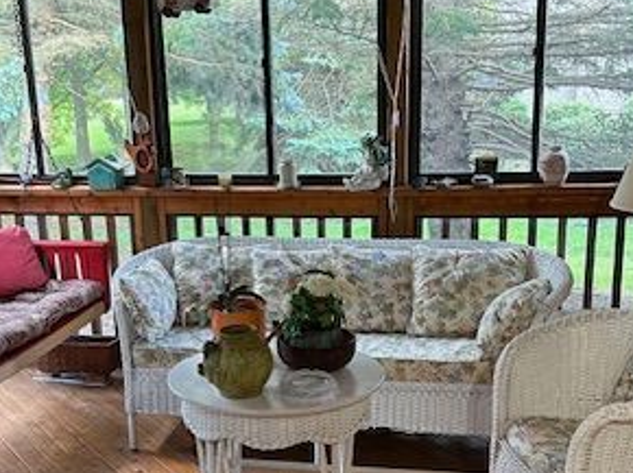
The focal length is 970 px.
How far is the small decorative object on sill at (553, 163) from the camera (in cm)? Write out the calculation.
Edge pixels: (553, 145), (553, 186)
Real size: about 20.3 cm
Size in the image = 186 - 145 = 41 px
Distance from the camera = focal length * real size / size in the image = 970 * 20.3 / 41 = 480.3 cm
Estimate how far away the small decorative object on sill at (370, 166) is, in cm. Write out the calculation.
Edge pixels: (379, 136), (357, 190)
Real size: about 29.8 cm
Size in the image = sqrt((379 - 357)^2 + (190 - 136)^2) = 58 px
Distance from the camera = focal length * real size / size in the image = 970 * 29.8 / 58 = 498.4 cm
